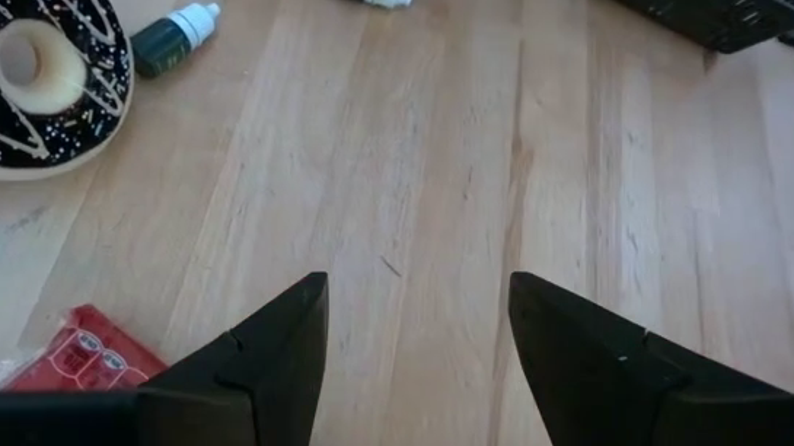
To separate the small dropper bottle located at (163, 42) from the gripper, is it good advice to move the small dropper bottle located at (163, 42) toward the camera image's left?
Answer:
yes
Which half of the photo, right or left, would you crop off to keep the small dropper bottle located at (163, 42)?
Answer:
right
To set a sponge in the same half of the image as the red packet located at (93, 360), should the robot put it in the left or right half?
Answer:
left
